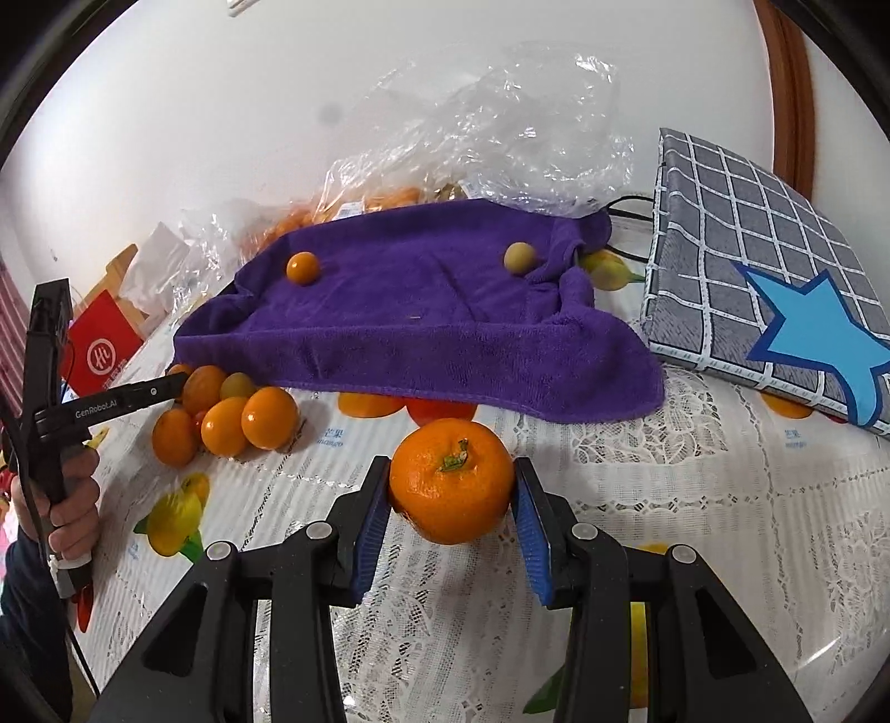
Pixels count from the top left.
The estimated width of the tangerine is 4.1 centimetres.
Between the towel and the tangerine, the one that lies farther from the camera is the towel.
